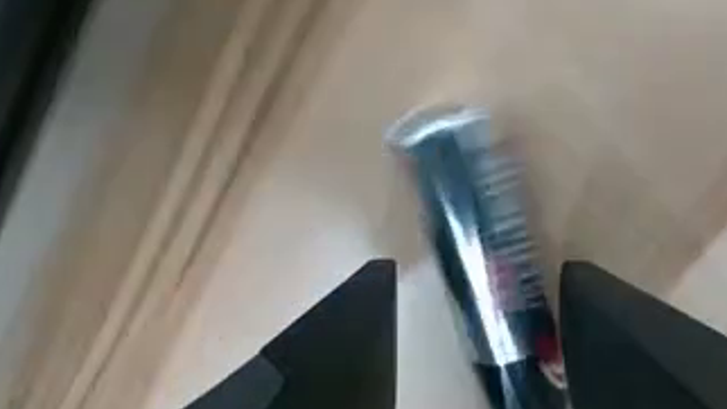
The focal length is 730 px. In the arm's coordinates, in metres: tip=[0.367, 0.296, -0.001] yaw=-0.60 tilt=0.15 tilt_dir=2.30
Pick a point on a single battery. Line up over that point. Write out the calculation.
Single battery: pixel (482, 267)
Going straight down, the gripper lands at: (490, 298)
Offset right in the picture ≈ -0.001 m
Offset up in the picture ≈ 0.007 m
Picture right, in the arm's axes = (cos(yaw), sin(yaw)) = (cos(-0.60), sin(-0.60)) = (0.825, -0.565)
Picture up, in the arm's axes = (-sin(yaw), cos(yaw)) = (0.565, 0.825)
Move = offset right · picture right + offset up · picture up = -0.001 · (0.825, -0.565) + 0.007 · (0.565, 0.825) = (0.003, 0.006) m
Target = tip + move = (0.367, 0.296) + (0.003, 0.006) = (0.370, 0.302) m
Length of the move = √(0.003² + 0.006²) = 0.007 m
Lined up to begin with (within 0.02 m)? 0.007 < 0.02, so yes
